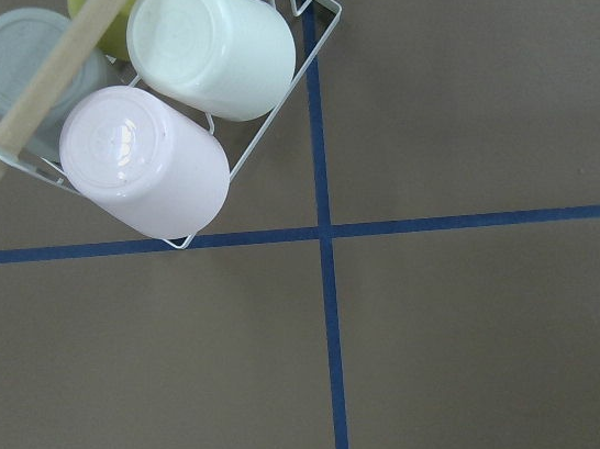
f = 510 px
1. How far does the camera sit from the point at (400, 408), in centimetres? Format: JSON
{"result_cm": 39.1}
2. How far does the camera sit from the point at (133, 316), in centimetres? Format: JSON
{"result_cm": 38.9}
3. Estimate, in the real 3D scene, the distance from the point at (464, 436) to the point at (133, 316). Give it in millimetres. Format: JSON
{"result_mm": 270}
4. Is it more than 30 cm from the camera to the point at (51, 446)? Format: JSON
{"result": true}
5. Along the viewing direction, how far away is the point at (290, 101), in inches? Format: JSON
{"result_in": 16.1}
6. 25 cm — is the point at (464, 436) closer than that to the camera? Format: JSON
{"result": false}
